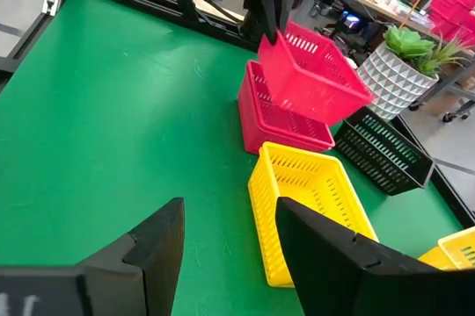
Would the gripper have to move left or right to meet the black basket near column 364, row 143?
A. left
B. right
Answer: B
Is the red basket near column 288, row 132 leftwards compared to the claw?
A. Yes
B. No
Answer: B
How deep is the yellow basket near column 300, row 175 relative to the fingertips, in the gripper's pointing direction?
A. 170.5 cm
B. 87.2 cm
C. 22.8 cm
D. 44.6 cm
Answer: C
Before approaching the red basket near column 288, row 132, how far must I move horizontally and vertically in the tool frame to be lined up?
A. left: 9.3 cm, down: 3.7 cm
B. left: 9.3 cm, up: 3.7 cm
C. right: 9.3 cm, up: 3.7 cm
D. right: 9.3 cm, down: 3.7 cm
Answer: D
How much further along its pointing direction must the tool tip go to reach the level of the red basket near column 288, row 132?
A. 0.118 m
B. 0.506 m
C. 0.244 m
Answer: C
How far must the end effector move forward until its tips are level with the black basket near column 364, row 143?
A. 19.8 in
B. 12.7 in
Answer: B
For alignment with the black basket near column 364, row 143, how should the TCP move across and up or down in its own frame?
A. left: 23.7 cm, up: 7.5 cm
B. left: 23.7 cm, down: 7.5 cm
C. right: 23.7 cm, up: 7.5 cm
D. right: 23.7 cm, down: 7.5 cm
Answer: D
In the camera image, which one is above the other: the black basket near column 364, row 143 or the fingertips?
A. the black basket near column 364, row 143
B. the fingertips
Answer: A
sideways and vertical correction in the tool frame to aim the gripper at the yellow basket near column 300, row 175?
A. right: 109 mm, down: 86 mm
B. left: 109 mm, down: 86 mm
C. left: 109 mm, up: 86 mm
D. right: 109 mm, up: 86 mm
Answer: A
